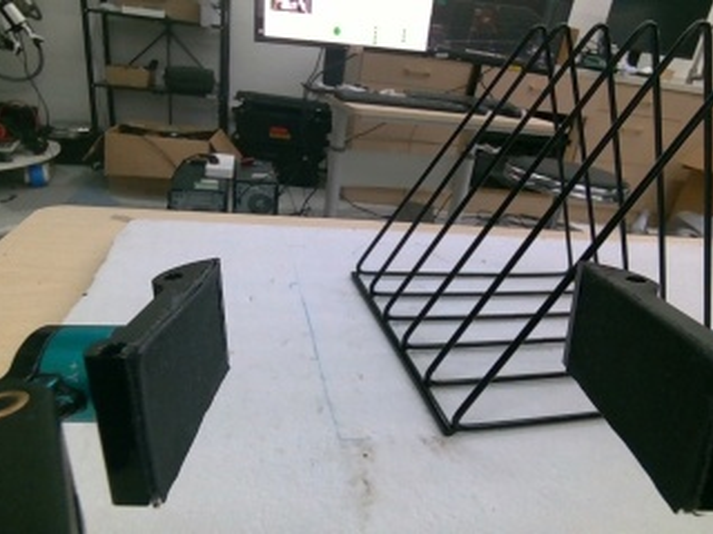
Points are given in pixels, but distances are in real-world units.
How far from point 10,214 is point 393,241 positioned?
6.959 ft

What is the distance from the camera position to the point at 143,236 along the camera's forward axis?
15.07 inches

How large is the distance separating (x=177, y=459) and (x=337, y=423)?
14.8 cm

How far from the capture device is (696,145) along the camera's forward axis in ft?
9.19

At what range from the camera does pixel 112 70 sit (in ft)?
8.60

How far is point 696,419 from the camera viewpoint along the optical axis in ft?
0.23

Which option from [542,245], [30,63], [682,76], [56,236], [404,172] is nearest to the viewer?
[56,236]

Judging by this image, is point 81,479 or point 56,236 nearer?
point 81,479

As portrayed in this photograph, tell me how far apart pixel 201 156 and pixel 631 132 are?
241.7cm

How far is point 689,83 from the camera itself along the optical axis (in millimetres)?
2900

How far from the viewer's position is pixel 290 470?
192 millimetres

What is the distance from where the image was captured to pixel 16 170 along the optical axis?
94.74 inches

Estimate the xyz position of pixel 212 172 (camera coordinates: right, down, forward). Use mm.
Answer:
(-472, -311, 1580)

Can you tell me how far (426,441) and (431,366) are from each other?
40 millimetres

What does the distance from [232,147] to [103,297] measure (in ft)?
8.09

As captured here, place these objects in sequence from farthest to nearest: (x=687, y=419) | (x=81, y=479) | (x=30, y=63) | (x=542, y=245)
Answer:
(x=30, y=63) > (x=542, y=245) > (x=81, y=479) > (x=687, y=419)

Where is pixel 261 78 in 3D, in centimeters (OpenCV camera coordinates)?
(-59.3, -117.7, 300.7)

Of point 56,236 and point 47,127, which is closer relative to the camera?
point 56,236

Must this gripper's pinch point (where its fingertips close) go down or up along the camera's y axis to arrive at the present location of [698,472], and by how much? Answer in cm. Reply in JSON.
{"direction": "down", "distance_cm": 2.3}

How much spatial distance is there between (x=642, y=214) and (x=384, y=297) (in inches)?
118.43

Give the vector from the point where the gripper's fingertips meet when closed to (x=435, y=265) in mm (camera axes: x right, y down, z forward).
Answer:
(56, -8, 284)

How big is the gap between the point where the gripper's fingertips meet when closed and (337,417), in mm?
126

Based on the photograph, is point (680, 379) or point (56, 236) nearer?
point (680, 379)

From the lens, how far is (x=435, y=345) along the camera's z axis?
0.28 m

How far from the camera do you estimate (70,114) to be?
9.423 feet

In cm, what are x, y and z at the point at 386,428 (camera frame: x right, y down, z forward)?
(1.4, 7.3, 22.0)

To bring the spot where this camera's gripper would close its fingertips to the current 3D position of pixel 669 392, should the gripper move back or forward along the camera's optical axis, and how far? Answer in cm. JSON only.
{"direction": "back", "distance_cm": 3.8}
